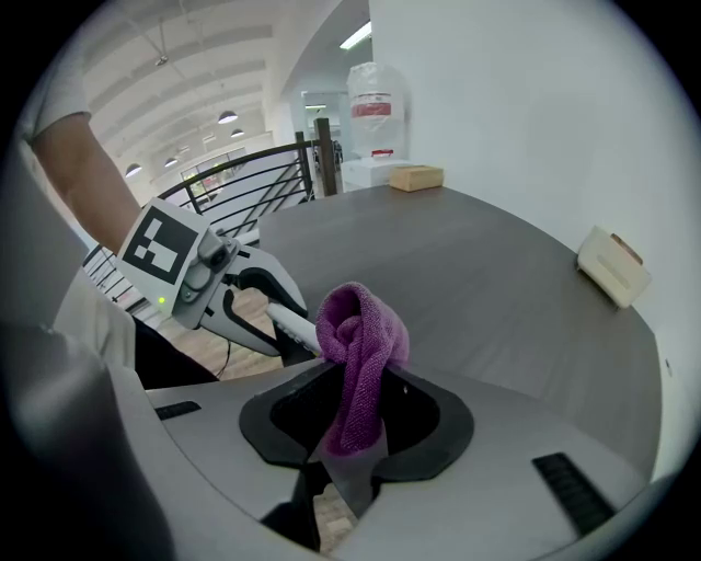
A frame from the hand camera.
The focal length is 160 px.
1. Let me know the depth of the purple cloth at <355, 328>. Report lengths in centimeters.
Looks like 10.3 cm.
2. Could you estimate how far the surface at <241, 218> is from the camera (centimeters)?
About 219.6 cm.
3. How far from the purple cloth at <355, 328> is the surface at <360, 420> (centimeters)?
About 5.6 cm apart.
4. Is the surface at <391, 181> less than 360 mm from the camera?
no
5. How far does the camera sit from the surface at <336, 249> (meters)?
The camera is 0.335 m from the surface at <336, 249>.
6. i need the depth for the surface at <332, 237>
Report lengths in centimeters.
37.3 cm.
